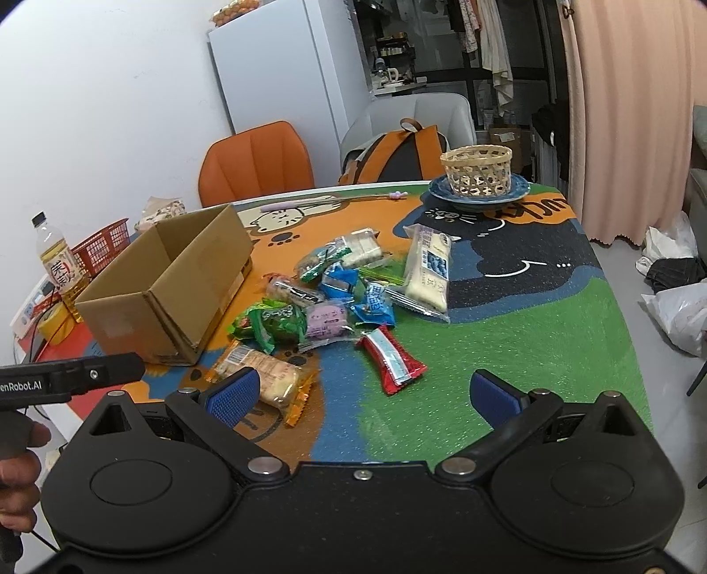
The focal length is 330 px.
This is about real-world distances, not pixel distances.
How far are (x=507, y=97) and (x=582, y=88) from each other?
4.012ft

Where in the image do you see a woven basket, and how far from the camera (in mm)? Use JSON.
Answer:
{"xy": [477, 170], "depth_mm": 424}

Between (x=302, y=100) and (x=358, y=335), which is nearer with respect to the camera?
(x=358, y=335)

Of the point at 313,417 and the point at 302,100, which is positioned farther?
the point at 302,100

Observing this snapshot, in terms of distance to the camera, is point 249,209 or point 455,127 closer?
point 249,209

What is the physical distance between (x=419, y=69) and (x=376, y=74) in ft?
3.575

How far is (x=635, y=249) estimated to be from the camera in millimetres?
1394

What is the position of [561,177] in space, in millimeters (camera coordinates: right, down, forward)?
(1091, -627, 1494)

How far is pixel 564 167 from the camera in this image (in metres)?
1.429

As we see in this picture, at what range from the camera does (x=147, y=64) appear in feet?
2.665

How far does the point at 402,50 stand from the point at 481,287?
3.137 metres

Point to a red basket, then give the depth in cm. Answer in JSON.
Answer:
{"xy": [100, 250], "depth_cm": 62.7}

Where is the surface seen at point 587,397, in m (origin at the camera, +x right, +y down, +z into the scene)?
(0.165, 0.078, 0.193)

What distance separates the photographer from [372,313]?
0.304 metres

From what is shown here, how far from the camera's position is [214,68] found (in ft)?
3.699

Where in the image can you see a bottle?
(55, 261)

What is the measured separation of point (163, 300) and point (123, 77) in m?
1.112

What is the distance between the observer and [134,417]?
0.065 metres

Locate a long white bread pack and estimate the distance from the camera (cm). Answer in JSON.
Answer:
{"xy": [429, 270], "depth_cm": 31.0}

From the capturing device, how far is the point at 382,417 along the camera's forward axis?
22.8cm

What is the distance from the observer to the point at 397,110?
37.94 inches

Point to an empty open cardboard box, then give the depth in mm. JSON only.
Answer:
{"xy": [177, 283], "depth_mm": 286}

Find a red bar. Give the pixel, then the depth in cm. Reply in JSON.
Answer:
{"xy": [391, 358], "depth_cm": 24.9}
